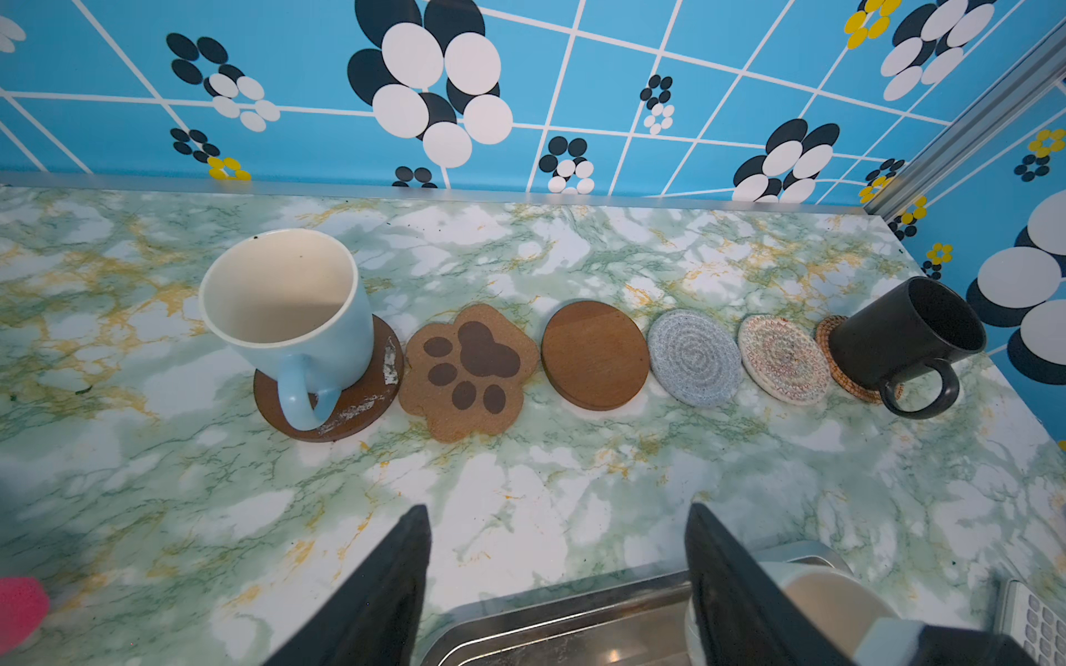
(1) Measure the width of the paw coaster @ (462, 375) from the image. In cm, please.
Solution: Best guess: 12.4 cm.
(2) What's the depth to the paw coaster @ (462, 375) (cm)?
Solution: About 34.3 cm.
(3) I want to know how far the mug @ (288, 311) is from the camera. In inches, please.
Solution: Approximately 11.1 in.
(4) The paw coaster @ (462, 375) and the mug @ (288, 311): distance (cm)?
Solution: 14.4 cm or so.
